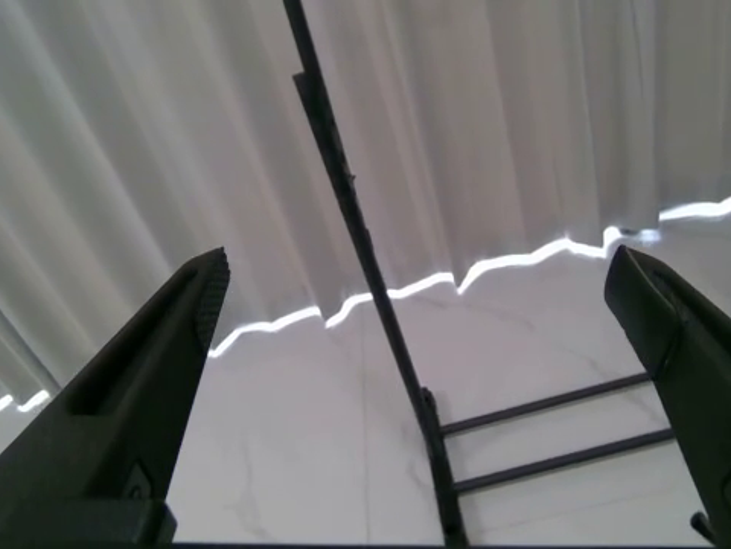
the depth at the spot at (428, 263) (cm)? 151.4 centimetres.
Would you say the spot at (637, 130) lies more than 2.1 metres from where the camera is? No.
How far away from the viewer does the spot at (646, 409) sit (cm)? 92.8 centimetres.
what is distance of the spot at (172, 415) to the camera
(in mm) 160 millimetres.
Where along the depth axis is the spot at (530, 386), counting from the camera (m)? 1.079 metres.
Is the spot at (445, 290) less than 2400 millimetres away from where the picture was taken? Yes.
